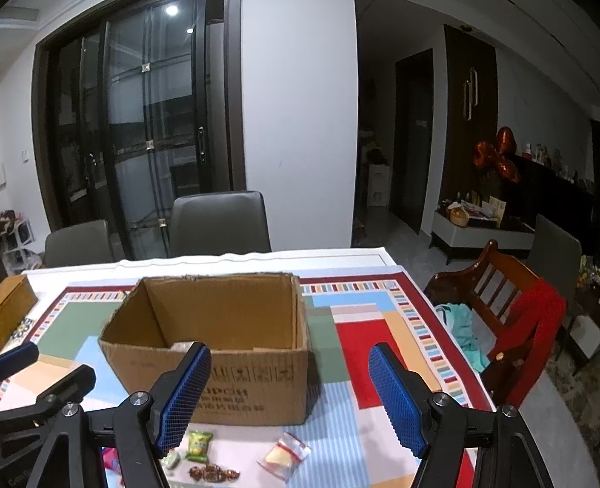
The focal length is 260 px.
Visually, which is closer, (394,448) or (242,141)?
(394,448)

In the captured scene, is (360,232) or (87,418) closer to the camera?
(87,418)

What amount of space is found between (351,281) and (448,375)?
12.41 inches

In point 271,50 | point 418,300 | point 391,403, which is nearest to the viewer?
point 391,403

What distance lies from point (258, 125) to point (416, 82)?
2.34 m

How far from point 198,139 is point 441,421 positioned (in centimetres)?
154.2

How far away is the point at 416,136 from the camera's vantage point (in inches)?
104.35

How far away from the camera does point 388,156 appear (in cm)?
330.8

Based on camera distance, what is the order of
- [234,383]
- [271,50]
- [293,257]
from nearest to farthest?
[234,383] → [293,257] → [271,50]

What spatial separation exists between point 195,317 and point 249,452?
0.21 m

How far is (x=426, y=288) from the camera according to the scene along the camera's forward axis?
28.22 inches

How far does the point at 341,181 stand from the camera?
55.17 inches

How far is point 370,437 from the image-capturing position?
0.26m

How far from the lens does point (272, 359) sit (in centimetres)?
21.9

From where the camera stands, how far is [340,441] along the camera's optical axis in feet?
0.85

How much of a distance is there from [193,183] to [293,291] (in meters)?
1.34

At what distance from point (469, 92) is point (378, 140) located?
6.052 feet

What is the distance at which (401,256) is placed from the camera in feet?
7.43

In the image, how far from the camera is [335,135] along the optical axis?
50.89 inches

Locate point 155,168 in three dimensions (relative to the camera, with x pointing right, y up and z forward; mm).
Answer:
(-863, 480, 1381)

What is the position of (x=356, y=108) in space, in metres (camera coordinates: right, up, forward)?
(0.299, 0.721, 1.236)

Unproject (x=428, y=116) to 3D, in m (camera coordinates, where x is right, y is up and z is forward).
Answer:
(1.357, 1.387, 2.310)

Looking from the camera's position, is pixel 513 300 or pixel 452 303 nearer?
pixel 513 300
